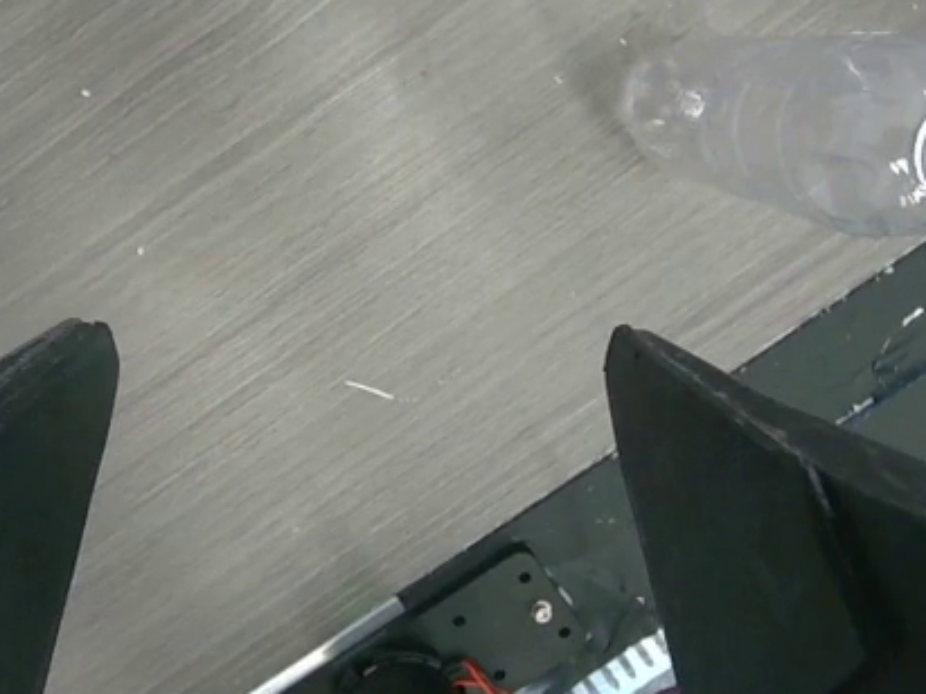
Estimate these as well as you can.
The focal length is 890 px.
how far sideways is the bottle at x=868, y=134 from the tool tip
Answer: About 0.139 m to the right.
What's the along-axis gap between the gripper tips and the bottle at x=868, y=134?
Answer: 0.090 m.
